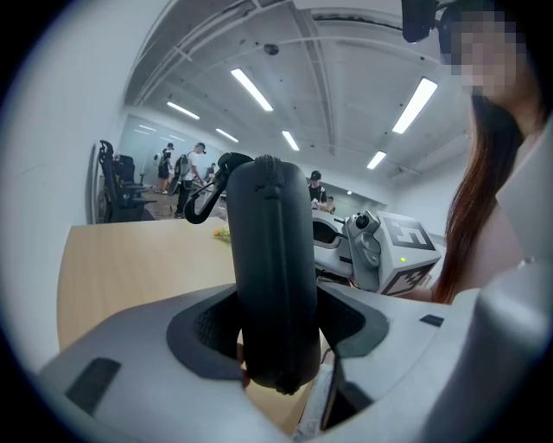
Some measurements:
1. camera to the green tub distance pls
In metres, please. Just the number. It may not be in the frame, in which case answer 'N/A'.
N/A
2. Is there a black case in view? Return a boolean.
True
